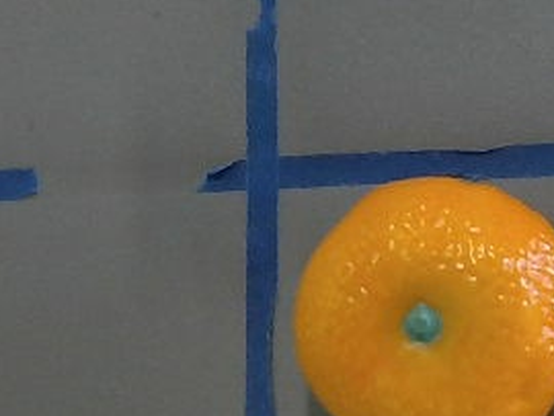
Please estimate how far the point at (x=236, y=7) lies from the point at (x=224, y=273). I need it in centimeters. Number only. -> 8.1
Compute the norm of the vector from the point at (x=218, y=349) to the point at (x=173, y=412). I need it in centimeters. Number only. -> 2.2
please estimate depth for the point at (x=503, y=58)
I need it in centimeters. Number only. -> 27.1
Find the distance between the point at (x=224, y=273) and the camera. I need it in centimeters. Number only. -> 28.7
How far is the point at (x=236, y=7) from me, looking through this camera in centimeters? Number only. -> 29.2
